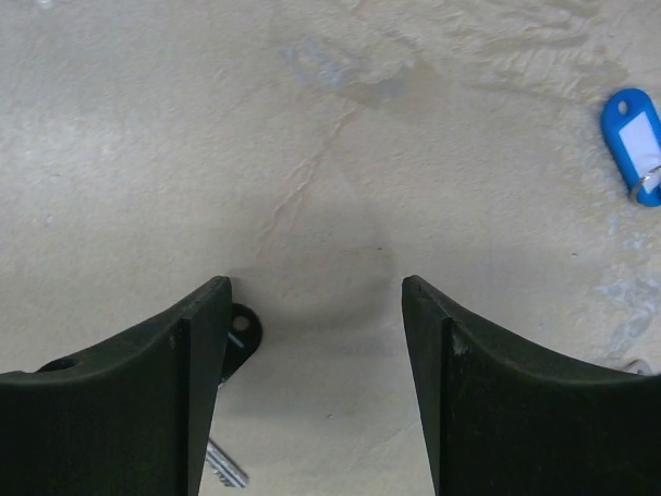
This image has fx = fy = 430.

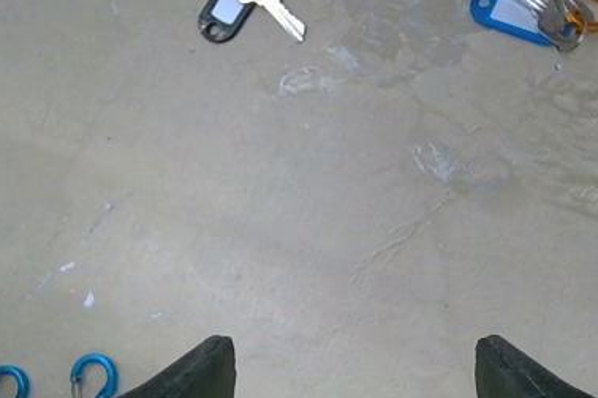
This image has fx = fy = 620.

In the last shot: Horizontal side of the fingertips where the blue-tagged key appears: right
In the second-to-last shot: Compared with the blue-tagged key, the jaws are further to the left in the image.
